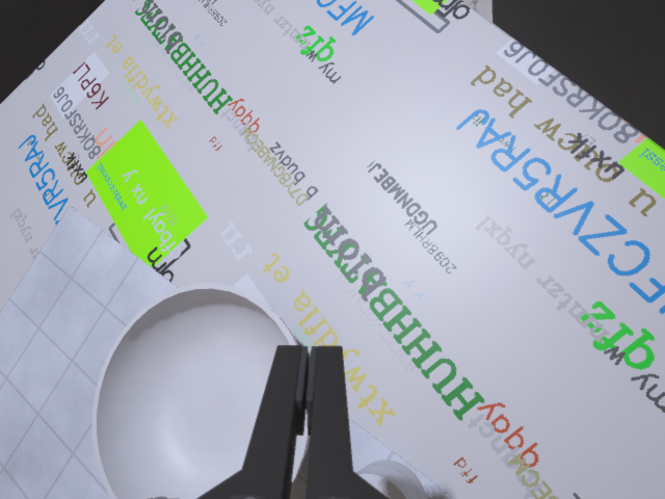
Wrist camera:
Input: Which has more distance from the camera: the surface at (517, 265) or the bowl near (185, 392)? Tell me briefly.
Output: The bowl near (185, 392) is further away.
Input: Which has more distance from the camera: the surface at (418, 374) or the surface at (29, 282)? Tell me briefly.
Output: The surface at (29, 282) is further away.
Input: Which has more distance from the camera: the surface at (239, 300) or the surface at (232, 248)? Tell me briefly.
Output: The surface at (232, 248) is further away.
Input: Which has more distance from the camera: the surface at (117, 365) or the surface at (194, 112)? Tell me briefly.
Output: The surface at (194, 112) is further away.
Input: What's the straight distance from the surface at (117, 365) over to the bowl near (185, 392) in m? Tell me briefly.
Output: approx 0.040 metres
